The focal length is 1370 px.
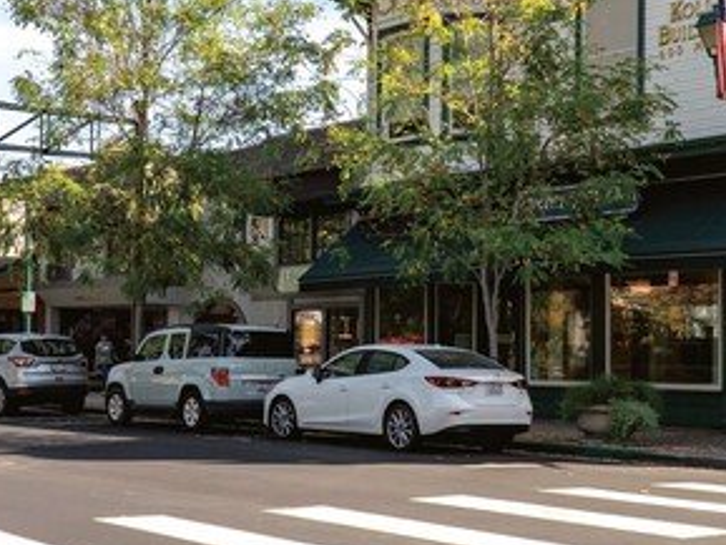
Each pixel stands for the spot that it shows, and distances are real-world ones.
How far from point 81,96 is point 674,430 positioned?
12.6 meters

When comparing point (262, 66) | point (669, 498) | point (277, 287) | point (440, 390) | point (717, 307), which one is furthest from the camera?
point (277, 287)

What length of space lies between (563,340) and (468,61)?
6.48 meters

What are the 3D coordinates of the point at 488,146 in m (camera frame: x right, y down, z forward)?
(1.79, -1.81, 19.91)

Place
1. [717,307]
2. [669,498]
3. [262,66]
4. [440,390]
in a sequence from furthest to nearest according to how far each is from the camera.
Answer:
1. [262,66]
2. [717,307]
3. [440,390]
4. [669,498]

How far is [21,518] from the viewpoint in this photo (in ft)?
36.7

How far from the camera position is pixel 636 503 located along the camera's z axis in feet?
42.9

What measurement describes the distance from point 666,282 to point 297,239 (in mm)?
10796

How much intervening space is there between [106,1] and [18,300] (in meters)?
18.4

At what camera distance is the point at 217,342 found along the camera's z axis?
74.6 feet

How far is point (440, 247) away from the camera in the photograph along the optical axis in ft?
70.8

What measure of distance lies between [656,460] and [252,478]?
5888mm

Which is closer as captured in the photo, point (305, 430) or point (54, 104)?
point (305, 430)

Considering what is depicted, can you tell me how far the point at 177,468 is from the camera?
1576cm

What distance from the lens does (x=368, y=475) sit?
1517 centimetres

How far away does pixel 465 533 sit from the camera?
1076 cm

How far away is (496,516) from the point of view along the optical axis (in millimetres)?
11887

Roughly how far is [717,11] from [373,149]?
5165mm

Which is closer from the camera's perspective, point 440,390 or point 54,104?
point 440,390

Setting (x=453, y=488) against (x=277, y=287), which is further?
(x=277, y=287)

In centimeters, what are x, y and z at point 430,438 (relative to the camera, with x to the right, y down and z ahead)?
(96, 238, 2005)

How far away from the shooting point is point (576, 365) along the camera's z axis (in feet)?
80.3

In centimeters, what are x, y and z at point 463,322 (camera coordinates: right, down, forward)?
(191, 96, 2676)
